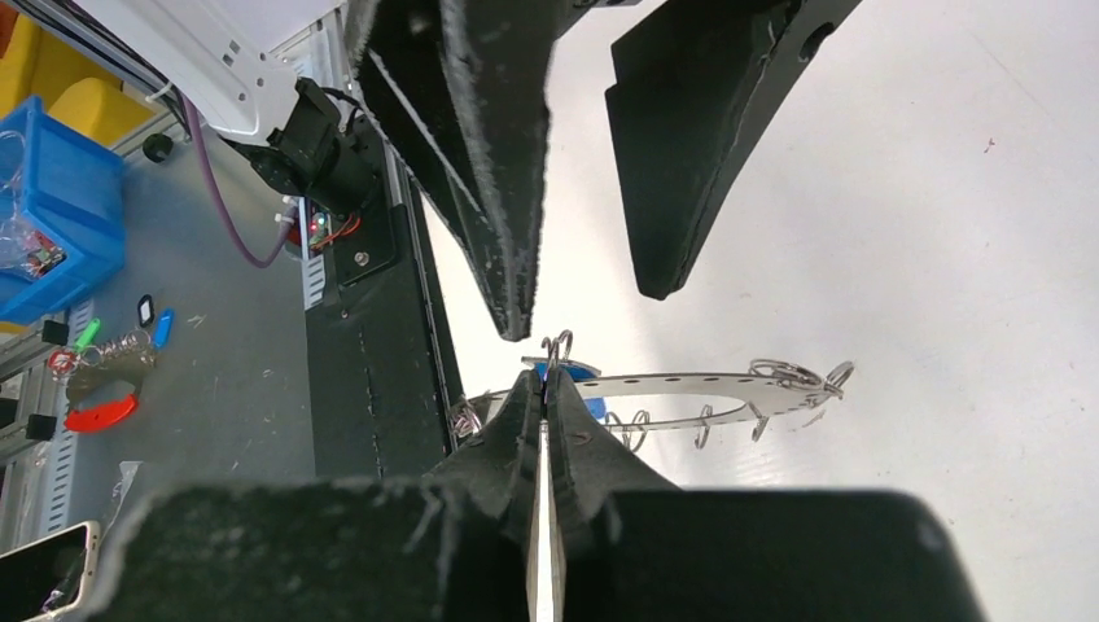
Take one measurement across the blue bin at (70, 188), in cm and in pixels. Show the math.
Actual span ~ 11.7 cm
Opposite edges: (21, 209), (122, 209)
Span in pixels = 122 - 21 = 101 px
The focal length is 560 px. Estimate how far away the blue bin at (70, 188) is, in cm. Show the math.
Depth = focal length * actual span / span in pixels = 560 * 11.7 / 101 = 64.9 cm
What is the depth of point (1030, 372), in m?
0.317
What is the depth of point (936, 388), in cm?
33.2
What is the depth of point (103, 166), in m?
0.747
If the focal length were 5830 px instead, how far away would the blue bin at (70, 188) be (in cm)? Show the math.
Depth = focal length * actual span / span in pixels = 5830 * 11.7 / 101 = 675.4 cm
